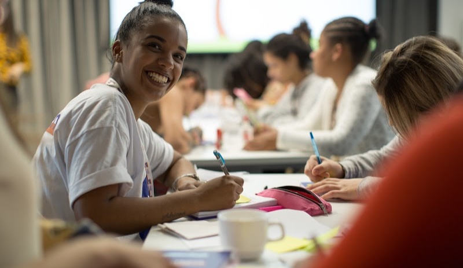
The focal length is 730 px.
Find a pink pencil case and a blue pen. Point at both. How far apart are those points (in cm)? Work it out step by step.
Pink pencil case: pixel (298, 199), depth ≈ 155.1 cm
Blue pen: pixel (315, 148), depth ≈ 187.4 cm
Offset across the image ≈ 12.6 cm
Depth offset = 187.4 - 155.1 = 32.3 cm
Total distance = √(offset across the image² + depth offset²) = √(12.6² + 32.3²) = 34.7 cm
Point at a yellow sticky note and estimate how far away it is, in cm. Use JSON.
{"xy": [286, 245], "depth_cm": 131.3}
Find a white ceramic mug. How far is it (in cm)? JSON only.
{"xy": [245, 232], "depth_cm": 124.3}
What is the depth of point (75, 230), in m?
1.05
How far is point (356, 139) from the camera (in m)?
2.36
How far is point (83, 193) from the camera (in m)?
1.37
